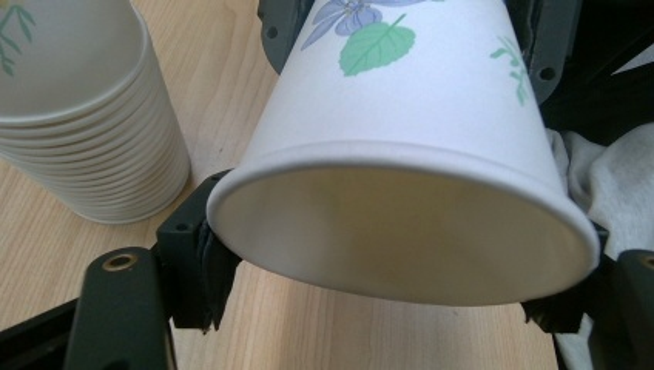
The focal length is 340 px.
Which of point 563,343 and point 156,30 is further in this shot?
point 156,30

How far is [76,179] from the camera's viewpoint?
14.1 centimetres

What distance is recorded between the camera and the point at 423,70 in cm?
5.6

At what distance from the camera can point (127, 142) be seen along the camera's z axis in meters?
0.139

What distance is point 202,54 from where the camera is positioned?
0.253m

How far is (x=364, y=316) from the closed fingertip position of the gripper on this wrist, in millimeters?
102

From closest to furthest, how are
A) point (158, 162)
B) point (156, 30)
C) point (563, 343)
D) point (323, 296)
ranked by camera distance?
point (158, 162), point (323, 296), point (563, 343), point (156, 30)

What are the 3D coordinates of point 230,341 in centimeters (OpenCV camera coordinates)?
(-5.0, 8.1, 17.2)

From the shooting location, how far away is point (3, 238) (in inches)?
6.87

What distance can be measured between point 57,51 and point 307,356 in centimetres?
16.6

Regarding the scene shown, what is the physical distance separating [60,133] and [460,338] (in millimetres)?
216

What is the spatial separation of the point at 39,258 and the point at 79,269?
0.021 m

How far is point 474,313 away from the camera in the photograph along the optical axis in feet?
0.660

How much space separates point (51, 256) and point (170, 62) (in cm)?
14.9

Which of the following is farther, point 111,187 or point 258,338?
point 258,338

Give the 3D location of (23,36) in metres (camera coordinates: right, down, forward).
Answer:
(-0.081, -0.040, 0.089)

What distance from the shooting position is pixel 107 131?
0.127m

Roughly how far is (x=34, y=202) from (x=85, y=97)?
0.118 m

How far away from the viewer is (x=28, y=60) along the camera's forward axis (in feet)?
0.308

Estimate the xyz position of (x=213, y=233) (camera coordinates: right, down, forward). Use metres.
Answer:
(-0.026, 0.011, 0.076)

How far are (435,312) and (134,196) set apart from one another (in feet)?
0.586

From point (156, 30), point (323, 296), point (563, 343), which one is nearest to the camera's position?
point (323, 296)

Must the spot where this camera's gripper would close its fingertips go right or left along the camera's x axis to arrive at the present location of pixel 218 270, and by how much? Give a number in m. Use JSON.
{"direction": "left", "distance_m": 0.036}

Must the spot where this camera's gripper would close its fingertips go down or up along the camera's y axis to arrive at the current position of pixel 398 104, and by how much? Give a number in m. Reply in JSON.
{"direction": "up", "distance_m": 0.020}

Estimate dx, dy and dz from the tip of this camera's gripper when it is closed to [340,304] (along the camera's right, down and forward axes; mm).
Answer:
(-2, 60, 77)

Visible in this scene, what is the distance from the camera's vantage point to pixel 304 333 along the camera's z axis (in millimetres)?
180
